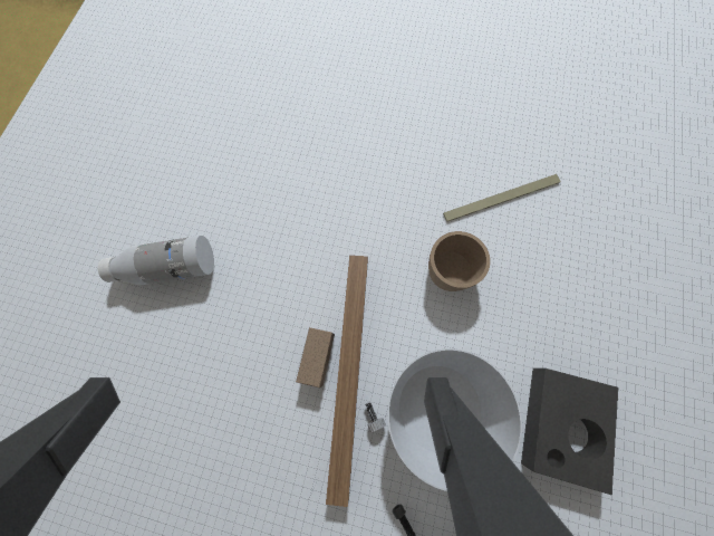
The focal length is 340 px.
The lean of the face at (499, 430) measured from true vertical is 14 deg.
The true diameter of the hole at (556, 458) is 0.017m.
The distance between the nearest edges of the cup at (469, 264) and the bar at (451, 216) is 0.037m.
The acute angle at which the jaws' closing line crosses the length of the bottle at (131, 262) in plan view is 9 deg.
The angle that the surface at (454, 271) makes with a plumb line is 90 deg.
